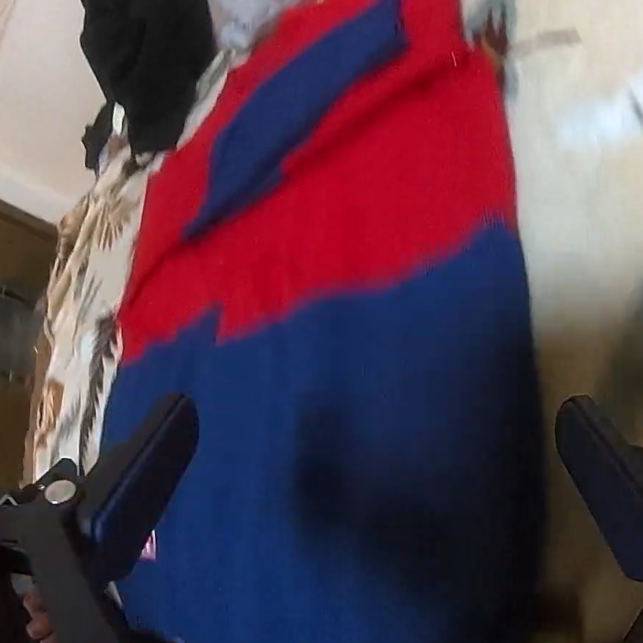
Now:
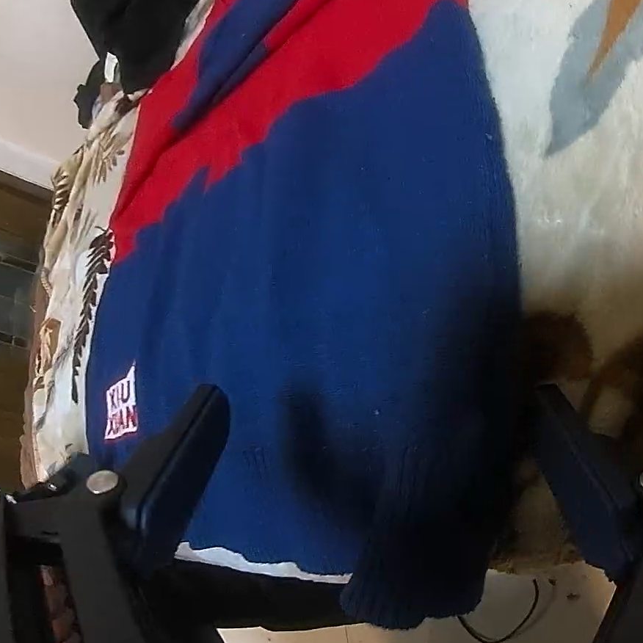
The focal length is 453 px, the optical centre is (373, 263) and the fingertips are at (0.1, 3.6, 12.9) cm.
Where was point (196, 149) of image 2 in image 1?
[207, 273]
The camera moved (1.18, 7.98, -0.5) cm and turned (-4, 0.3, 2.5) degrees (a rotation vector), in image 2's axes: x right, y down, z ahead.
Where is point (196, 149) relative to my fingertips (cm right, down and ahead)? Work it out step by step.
Match in image 1: (207, 273)
Lens distortion: too large to triangulate
Estimated depth ≈ 32.3 cm
Right of the camera ≈ -13.7 cm
Down from the camera ≈ -8.9 cm
From the fingertips = (right, down, depth) - fingertips = (-13.7, -8.9, 32.3) - (0.1, 3.6, 12.9) = (-13.8, -12.5, 19.4) cm
Would closing now pinch that exact spot? no
